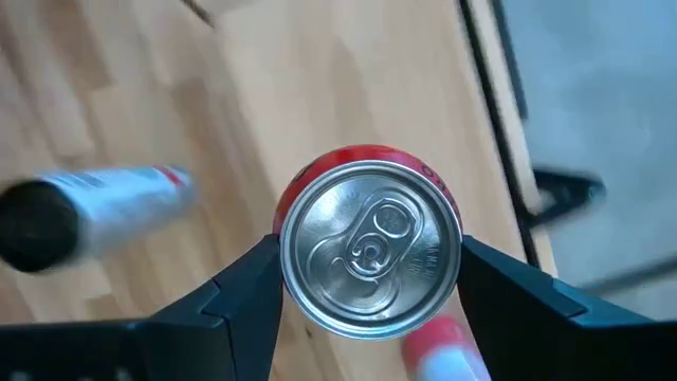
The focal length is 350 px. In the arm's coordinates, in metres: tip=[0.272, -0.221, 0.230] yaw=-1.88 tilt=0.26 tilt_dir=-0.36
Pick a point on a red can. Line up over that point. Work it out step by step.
Red can: pixel (369, 251)
Where the gripper would land: (377, 249)
Offset right in the picture ≈ -0.003 m
Offset up in the picture ≈ 0.001 m
Picture right, in the arm's axes = (cos(yaw), sin(yaw)) = (cos(-1.88), sin(-1.88)) = (-0.304, -0.953)
Picture up, in the arm's axes = (-sin(yaw), cos(yaw)) = (0.953, -0.304)
Move = offset right · picture right + offset up · picture up = -0.003 · (-0.304, -0.953) + 0.001 · (0.953, -0.304) = (0.002, 0.003) m
Goal = tip + move = (0.272, -0.221) + (0.002, 0.003) = (0.274, -0.218) m
Length of the move = √(0.002² + 0.003²) = 0.004 m
Lined up to begin with (within 0.02 m)? 0.004 < 0.02, so yes
